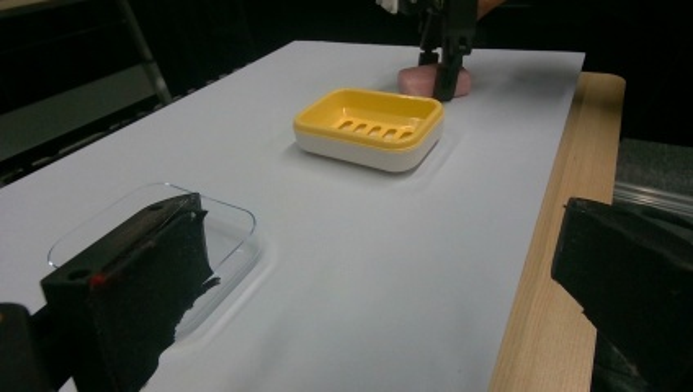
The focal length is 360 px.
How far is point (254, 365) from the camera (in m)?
0.19
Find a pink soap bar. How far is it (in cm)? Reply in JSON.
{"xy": [417, 77], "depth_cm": 41.2}
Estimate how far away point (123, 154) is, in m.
0.42
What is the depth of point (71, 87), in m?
1.49
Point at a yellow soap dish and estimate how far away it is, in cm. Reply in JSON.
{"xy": [365, 139], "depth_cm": 30.3}
